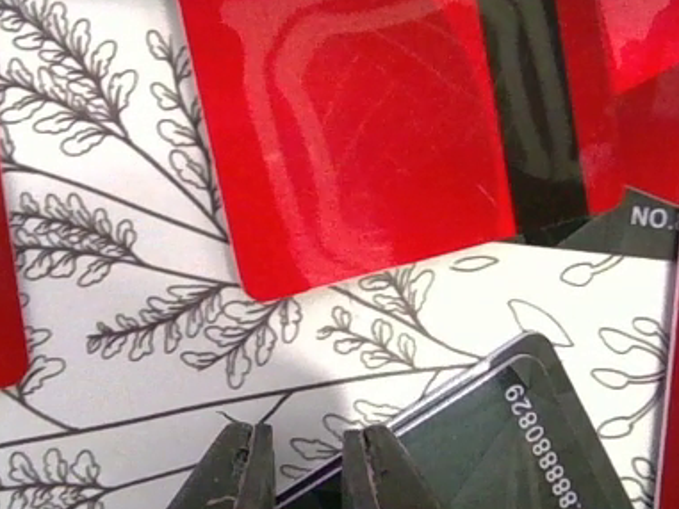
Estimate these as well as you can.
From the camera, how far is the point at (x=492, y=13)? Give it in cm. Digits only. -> 9.8
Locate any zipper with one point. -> No zipper in view.
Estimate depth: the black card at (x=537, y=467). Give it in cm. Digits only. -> 11.0
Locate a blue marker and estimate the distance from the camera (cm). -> Not in the image.
